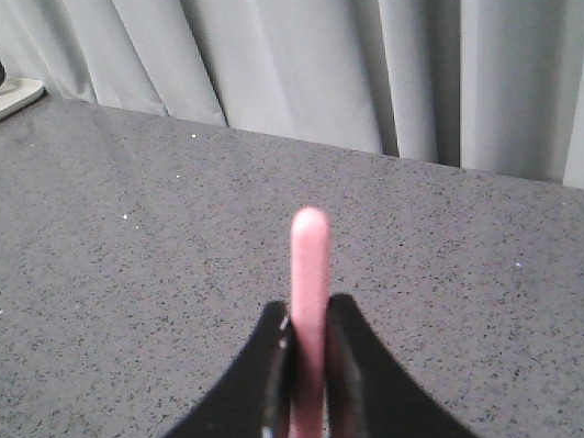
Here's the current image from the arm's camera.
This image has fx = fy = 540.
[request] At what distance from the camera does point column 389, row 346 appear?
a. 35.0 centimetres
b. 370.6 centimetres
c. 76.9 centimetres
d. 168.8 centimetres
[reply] a.
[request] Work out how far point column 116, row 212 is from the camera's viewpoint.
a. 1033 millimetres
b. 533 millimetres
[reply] b.
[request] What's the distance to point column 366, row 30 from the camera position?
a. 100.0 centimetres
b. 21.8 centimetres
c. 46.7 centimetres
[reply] c.
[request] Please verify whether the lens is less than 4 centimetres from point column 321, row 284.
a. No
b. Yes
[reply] a.
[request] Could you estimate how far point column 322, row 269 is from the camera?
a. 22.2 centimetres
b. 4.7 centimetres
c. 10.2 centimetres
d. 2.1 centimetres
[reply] c.
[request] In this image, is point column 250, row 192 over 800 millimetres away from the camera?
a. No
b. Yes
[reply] a.
